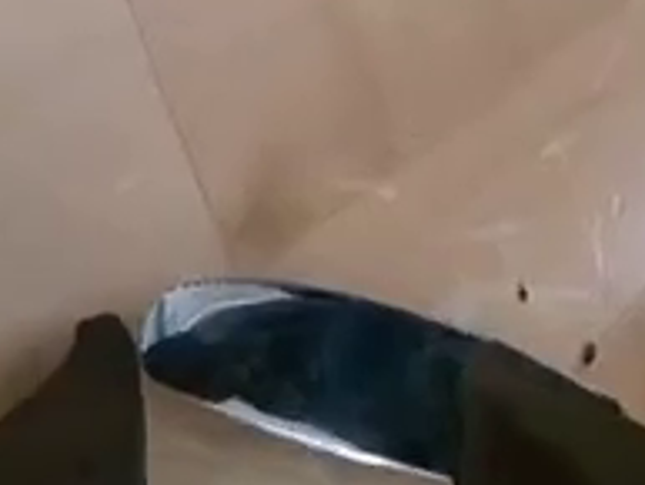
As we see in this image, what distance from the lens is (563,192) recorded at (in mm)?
162

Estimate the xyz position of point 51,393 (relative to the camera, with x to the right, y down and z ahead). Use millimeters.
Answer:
(-23, 13, 89)

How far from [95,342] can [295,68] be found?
0.040 metres

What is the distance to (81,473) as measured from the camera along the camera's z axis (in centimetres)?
7.6

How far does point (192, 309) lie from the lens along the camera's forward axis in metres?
0.109

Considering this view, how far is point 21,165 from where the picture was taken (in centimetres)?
9.6

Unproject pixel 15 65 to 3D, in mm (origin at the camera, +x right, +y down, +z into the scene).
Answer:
(-28, -16, 95)

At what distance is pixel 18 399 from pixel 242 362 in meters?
0.025

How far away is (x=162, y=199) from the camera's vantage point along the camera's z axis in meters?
0.108

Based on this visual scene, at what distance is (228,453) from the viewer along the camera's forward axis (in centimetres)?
11.4

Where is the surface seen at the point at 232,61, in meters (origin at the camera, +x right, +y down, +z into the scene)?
(-0.010, -0.019, 0.115)

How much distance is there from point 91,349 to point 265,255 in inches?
1.01

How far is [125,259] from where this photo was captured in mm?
105

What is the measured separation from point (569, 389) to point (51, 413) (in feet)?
0.145

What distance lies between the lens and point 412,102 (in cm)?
13.7

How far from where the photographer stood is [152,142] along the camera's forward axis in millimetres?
107
